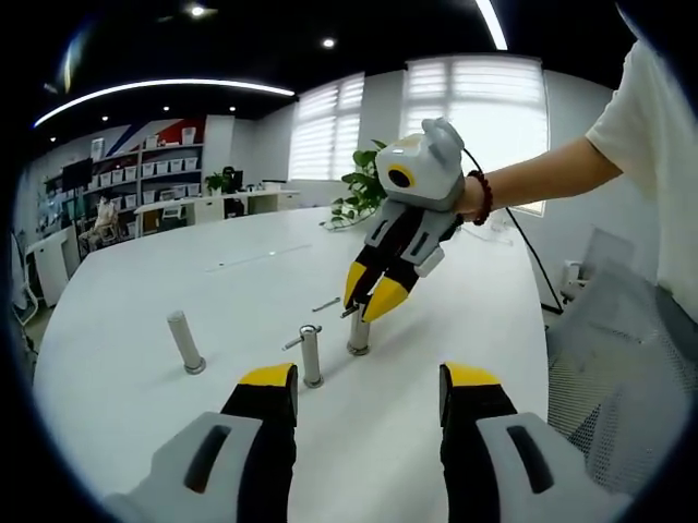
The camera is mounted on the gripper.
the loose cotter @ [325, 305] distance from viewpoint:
0.33 m
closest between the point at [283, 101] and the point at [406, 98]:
The point at [406, 98]
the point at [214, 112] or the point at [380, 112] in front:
The point at [380, 112]
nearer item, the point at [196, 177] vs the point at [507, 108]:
The point at [507, 108]
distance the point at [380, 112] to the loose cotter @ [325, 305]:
3.10 m
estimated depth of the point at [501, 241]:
0.94 m
